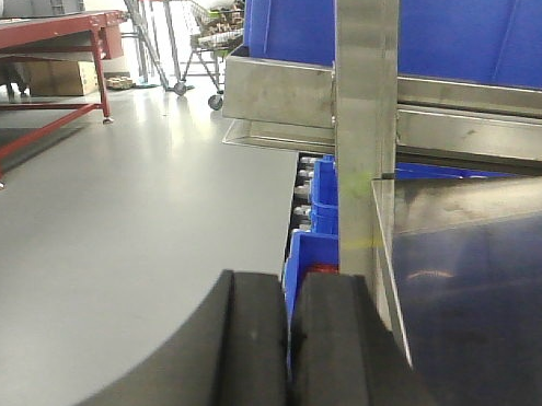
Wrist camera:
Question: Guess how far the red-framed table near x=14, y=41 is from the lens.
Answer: approx. 261.6 cm

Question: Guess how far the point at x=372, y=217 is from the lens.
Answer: approx. 58.6 cm

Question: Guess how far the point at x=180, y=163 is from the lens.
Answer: approx. 273.6 cm

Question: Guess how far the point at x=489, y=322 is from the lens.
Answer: approx. 34.7 cm

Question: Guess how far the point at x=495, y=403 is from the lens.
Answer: approx. 28.5 cm

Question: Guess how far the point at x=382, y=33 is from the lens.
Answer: approx. 52.9 cm

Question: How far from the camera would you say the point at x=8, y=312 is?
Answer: approx. 164.0 cm

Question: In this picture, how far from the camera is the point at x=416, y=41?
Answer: approx. 65.8 cm

